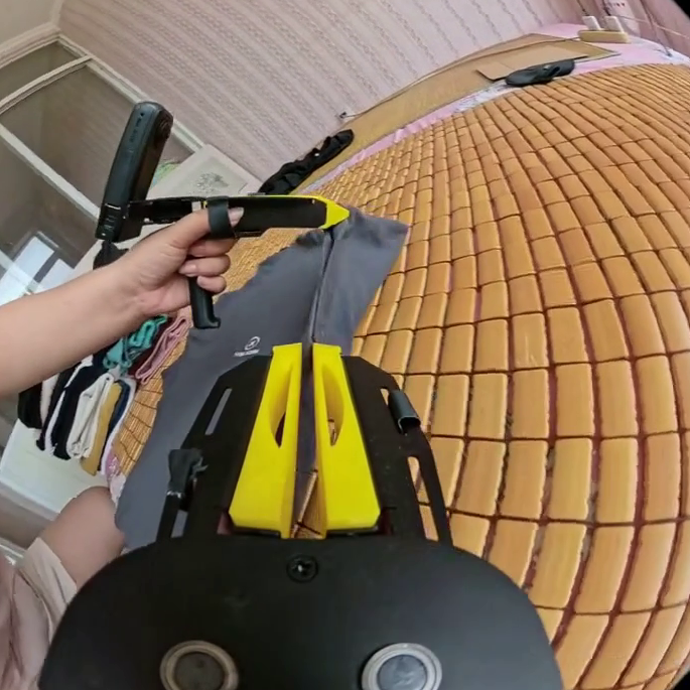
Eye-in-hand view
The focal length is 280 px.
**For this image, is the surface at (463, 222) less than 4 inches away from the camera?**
Nope

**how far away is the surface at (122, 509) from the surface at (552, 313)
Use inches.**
Around 24 inches

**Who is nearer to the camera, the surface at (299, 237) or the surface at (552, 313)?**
The surface at (552, 313)

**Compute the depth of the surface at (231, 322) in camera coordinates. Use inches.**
Around 18 inches

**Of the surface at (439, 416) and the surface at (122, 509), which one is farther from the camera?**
The surface at (122, 509)

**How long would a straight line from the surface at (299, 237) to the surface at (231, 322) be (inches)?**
Around 7 inches

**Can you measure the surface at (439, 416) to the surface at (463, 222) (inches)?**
Around 7 inches

